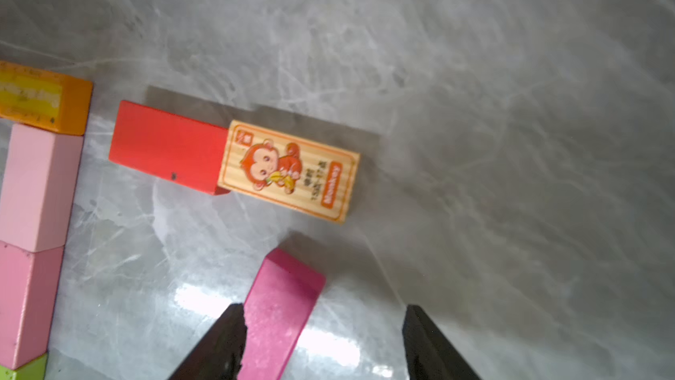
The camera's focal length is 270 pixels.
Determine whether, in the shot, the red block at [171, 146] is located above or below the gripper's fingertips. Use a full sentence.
The red block at [171, 146] appears above the gripper's fingertips in the shot.

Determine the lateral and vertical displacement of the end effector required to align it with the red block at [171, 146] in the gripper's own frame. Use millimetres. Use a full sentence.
The sideways and vertical offset from the gripper's axis to the red block at [171, 146] is 73 mm left and 39 mm up.

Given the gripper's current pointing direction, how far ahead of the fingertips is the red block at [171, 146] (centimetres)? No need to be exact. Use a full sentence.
Only counting the approach direction, the red block at [171, 146] is forward of the fingertip plane by 5 cm.

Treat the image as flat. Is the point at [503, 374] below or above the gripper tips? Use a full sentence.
In the image, the point at [503, 374] is below the gripper tips.

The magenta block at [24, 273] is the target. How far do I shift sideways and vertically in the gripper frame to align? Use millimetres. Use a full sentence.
To center the magenta block at [24, 273] on the tool axis, the gripper moves 159 mm left and 22 mm down.

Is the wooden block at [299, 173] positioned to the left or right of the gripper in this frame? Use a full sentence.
Horizontally, the wooden block at [299, 173] is offset from the gripper to the left.

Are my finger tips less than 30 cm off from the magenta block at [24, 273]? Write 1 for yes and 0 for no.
1

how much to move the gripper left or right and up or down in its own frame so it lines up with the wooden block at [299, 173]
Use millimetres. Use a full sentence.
In the gripper's frame, pointing the fingers straight at the wooden block at [299, 173] calls for a shift of 12 mm left and 34 mm up.

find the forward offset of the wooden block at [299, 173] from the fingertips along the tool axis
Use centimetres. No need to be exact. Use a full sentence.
Measured along the approach axis, the fingertips are short of the wooden block at [299, 173] by 4 cm.

